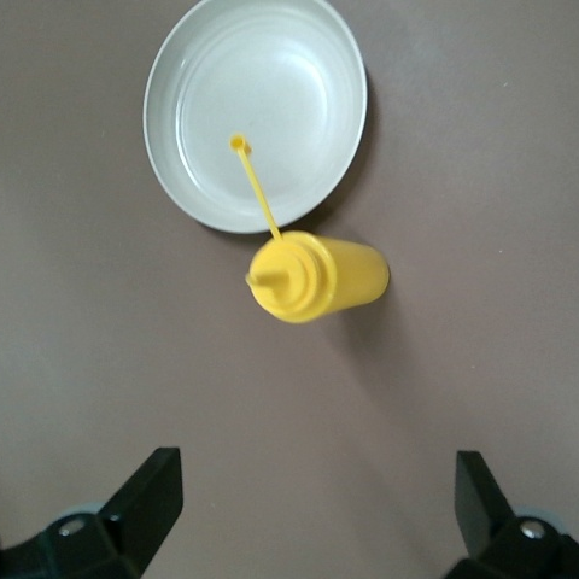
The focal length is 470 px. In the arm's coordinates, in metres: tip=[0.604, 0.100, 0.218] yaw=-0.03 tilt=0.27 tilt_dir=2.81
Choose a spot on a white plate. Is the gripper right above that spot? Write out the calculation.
White plate: pixel (269, 71)
Going straight down, the gripper lands at: (407, 355)
Offset right in the image ≈ -0.112 m
Offset up in the image ≈ 0.237 m
Image right, in the arm's axes = (cos(yaw), sin(yaw)) = (cos(-0.03), sin(-0.03)) = (1.000, -0.030)
Image up, in the arm's axes = (-sin(yaw), cos(yaw)) = (0.030, 1.000)
Move = offset right × image right + offset up × image up = -0.112 × (1.000, -0.030) + 0.237 × (0.030, 1.000) = (-0.105, 0.240) m
New position = tip + move = (0.604, 0.100) + (-0.105, 0.240) = (0.499, 0.340) m
Distance to move = √((-0.105)² + 0.240²) = 0.262 m
Lined up (within 0.02 m)? 0.262 ≥ 0.02, so no
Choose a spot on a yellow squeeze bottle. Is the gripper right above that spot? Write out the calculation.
Yellow squeeze bottle: pixel (306, 276)
Going straight down, the gripper lands at: (407, 355)
Offset right in the image ≈ -0.027 m
Offset up in the image ≈ 0.065 m
Image right, in the arm's axes = (cos(yaw), sin(yaw)) = (cos(-0.03), sin(-0.03)) = (1.000, -0.030)
Image up, in the arm's axes = (-sin(yaw), cos(yaw)) = (0.030, 1.000)
Move = offset right × image right + offset up × image up = -0.027 × (1.000, -0.030) + 0.065 × (0.030, 1.000) = (-0.025, 0.066) m
New position = tip + move = (0.604, 0.100) + (-0.025, 0.066) = (0.579, 0.166) m
Distance to move = √((-0.025)² + 0.066²) = 0.071 m
Lined up (within 0.02 m)? 0.071 ≥ 0.02, so no
